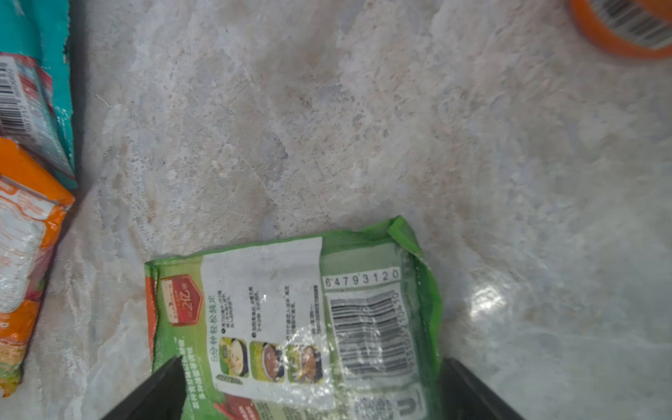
How far are the point at (174, 62) and the point at (465, 384) from each other (mm)? Reply in plain English. The distance of the point at (174, 62) from the point at (465, 384) is about 172 mm.
At what distance from the camera does the point at (435, 388) appear (mm)? Reply in plain English. The z-distance from the camera to the point at (435, 388) is 98 mm.
Determine whether the point at (465, 384) or the point at (427, 208) is closer to the camera. Reply in plain English. When the point at (465, 384) and the point at (427, 208) are compared by distance to the camera, the closer is the point at (465, 384).
